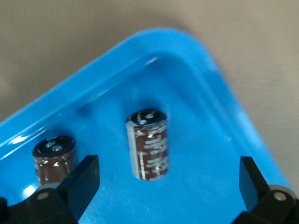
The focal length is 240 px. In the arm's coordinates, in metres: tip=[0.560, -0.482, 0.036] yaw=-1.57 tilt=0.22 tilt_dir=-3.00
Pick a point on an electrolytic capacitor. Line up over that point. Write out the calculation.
Electrolytic capacitor: at (148, 144)
Where the gripper would land: (170, 148)
Offset right in the image ≈ -0.015 m
Offset up in the image ≈ 0.013 m
Image right, in the arm's axes = (cos(yaw), sin(yaw)) = (cos(-1.57), sin(-1.57)) = (0.001, -1.000)
Image up, in the arm's axes = (-sin(yaw), cos(yaw)) = (1.000, 0.001)
Move = offset right × image right + offset up × image up = -0.015 × (0.001, -1.000) + 0.013 × (1.000, 0.001) = (0.013, 0.015) m
Goal = tip + move = (0.560, -0.482) + (0.013, 0.015) = (0.573, -0.467) m
Distance to move = √(0.013² + 0.015²) = 0.01985 m
Lined up before moving (within 0.02 m)? 0.01985 < 0.02, so yes
